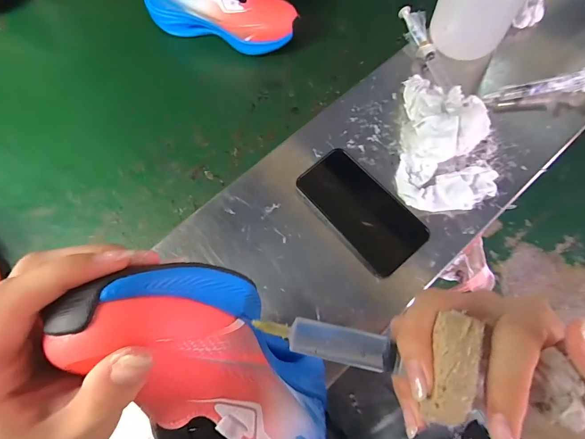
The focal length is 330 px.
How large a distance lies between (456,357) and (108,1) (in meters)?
0.763

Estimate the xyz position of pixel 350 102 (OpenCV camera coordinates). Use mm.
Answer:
(75, -150, 429)

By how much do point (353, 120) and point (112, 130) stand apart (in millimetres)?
338

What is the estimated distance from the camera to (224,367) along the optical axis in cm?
15.8

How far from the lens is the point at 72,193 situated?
0.450 meters

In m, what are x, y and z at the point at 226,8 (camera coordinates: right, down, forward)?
(-0.090, -0.292, 0.465)

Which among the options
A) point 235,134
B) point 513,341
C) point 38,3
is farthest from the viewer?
point 38,3

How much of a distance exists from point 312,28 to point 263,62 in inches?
3.88

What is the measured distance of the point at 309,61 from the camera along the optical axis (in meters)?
0.506

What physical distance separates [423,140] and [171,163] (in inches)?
12.62

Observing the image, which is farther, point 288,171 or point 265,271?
point 288,171

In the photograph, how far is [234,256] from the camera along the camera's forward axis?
1.218ft

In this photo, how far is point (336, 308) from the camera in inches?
13.52

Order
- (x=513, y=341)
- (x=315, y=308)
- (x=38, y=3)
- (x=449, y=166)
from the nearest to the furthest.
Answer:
1. (x=513, y=341)
2. (x=315, y=308)
3. (x=449, y=166)
4. (x=38, y=3)

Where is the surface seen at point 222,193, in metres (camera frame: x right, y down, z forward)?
(-0.083, -0.031, 0.401)

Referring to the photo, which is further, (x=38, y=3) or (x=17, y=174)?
(x=38, y=3)

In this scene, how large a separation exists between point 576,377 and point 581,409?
0.48 inches

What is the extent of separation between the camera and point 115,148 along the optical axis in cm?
47.0

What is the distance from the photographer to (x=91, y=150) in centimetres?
47.0

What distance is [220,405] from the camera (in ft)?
0.530

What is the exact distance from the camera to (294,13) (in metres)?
0.478

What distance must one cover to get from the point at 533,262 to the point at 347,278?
1.055 m

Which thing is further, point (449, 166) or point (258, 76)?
point (258, 76)
